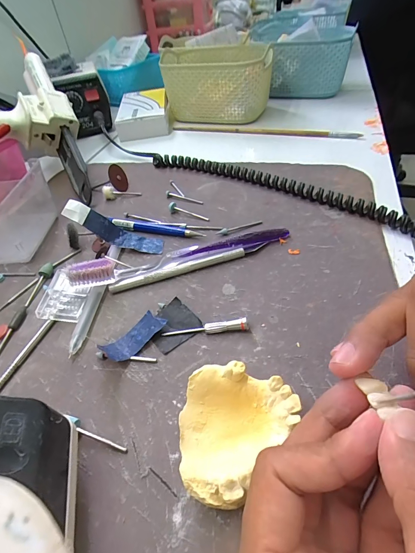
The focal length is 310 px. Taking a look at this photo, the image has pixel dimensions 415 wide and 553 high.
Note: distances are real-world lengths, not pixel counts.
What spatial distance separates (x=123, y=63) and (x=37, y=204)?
1.522 ft

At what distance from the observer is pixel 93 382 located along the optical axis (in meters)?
0.200

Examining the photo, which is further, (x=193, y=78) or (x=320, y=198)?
(x=193, y=78)

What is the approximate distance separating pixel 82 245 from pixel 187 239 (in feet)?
0.335

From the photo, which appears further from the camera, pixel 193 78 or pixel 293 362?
pixel 193 78

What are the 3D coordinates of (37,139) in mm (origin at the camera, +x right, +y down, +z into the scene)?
(-203, -163, 372)

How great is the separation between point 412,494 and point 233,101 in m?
0.487

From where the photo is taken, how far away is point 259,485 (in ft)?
0.351

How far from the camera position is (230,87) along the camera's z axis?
0.442m

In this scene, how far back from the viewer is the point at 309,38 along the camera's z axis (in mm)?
475

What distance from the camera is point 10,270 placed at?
11.36 inches

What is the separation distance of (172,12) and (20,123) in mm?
786

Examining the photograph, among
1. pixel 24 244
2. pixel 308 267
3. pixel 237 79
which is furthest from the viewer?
pixel 237 79

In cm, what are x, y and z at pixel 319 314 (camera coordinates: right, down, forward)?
(7.9, 2.7, 21.9)

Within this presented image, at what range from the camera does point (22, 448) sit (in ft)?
0.404

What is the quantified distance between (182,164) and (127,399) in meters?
0.296

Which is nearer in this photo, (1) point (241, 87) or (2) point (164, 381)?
(2) point (164, 381)

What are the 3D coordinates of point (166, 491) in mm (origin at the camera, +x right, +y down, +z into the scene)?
(-20, 106, 153)

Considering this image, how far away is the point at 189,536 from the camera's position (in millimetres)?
141

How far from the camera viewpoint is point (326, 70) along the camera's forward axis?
49.8 centimetres

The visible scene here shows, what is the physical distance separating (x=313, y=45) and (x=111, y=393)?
0.562m

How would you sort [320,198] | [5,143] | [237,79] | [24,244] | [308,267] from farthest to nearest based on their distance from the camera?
[237,79], [5,143], [320,198], [24,244], [308,267]

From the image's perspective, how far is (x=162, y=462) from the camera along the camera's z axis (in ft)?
0.535
